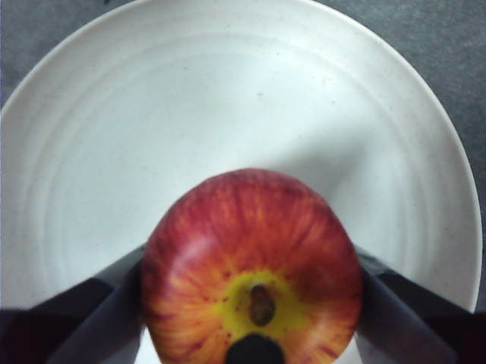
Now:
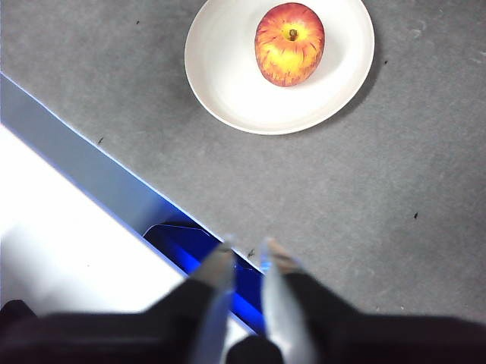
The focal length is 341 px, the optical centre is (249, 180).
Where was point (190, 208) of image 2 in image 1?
out of view
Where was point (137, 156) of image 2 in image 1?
out of view
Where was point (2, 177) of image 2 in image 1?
out of view
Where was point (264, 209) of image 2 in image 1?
out of view
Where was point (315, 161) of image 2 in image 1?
out of view
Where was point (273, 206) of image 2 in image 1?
out of view
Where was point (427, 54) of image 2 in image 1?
out of view
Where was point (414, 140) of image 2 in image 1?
out of view
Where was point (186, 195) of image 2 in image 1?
out of view
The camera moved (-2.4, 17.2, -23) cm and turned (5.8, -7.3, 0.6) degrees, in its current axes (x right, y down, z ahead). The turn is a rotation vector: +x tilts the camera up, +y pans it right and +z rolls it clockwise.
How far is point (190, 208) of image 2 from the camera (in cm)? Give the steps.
Same point in image 1: out of view, so can't triangulate
Depth by eye ≈ 36.7 cm
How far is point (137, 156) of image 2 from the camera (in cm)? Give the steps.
Same point in image 1: out of view, so can't triangulate
Depth by eye ≈ 39.1 cm
